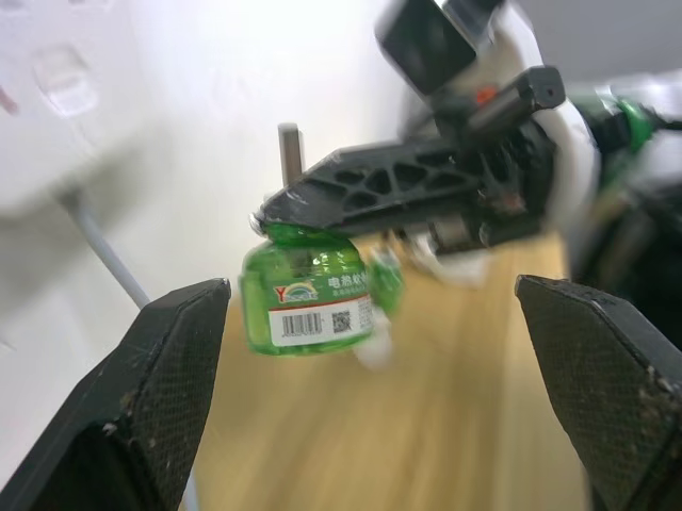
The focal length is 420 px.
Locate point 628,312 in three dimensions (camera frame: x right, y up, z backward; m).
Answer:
(0.051, -0.011, -0.073)

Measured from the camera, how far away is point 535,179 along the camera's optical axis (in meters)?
0.147

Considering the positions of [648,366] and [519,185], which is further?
[519,185]

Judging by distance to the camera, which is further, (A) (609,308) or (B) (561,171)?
(B) (561,171)

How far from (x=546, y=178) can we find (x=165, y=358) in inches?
5.36

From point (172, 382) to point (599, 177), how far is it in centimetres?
15.8

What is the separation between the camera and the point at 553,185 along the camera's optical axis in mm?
150

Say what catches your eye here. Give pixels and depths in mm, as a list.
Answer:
- green liquid bottle [308,294]: 120 mm

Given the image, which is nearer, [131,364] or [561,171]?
[131,364]

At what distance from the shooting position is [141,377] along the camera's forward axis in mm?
61

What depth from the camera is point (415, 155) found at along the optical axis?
0.136 m

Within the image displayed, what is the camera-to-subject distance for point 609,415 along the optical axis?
0.226 feet

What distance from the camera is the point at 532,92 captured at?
122 mm

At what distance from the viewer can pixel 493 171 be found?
5.64 inches

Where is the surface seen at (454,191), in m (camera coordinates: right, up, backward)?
(0.038, 0.020, -0.138)

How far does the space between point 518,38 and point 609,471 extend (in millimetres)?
138

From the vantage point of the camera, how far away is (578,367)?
0.077 m
